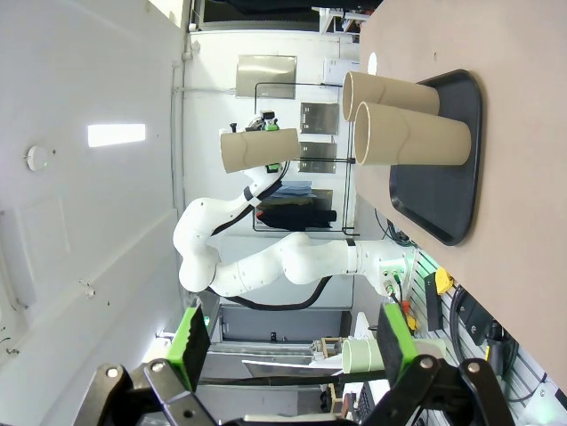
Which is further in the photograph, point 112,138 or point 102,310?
point 112,138

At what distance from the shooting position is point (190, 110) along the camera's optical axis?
4670 mm

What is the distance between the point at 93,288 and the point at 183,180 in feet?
9.072

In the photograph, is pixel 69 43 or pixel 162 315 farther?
pixel 162 315

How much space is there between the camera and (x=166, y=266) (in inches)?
165.91

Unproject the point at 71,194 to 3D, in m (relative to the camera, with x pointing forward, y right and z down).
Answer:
(2.078, -1.600, -0.146)

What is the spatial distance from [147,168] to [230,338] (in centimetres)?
296.3

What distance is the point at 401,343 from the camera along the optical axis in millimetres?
110

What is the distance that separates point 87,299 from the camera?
7.261 ft

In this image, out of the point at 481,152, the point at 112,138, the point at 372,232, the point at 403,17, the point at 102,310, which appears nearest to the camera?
the point at 481,152

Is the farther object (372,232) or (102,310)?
(372,232)

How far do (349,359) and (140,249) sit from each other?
320.5 centimetres

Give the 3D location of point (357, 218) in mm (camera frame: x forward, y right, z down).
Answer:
(4536, 1055, 80)

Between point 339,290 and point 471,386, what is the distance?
4850 mm

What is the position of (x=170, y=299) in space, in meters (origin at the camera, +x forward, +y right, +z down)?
(4.398, -1.649, 1.242)

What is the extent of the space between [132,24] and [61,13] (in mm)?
1281

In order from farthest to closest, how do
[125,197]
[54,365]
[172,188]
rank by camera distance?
[172,188] → [125,197] → [54,365]

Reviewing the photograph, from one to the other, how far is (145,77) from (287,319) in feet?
12.944

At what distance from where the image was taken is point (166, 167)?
13.869ft

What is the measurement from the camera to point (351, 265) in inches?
37.87

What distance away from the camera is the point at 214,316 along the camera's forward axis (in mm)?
4853

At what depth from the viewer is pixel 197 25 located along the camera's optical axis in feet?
15.021

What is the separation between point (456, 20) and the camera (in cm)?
39.6
